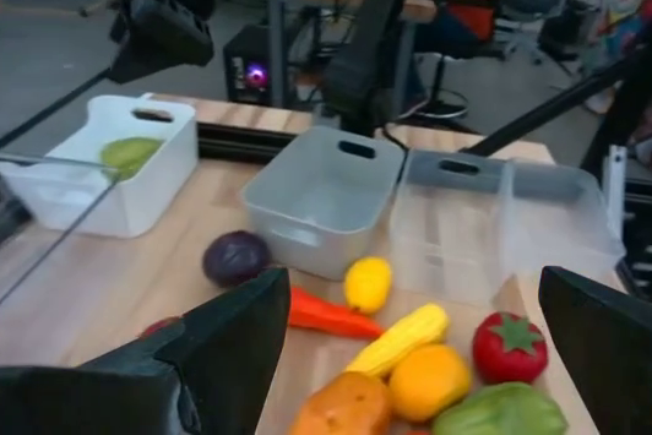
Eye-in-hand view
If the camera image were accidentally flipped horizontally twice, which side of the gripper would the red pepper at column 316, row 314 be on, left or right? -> Left.
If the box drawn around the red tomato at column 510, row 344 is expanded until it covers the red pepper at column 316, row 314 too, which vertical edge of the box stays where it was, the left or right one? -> Right.
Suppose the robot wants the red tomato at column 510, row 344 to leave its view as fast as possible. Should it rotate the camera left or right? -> Left.
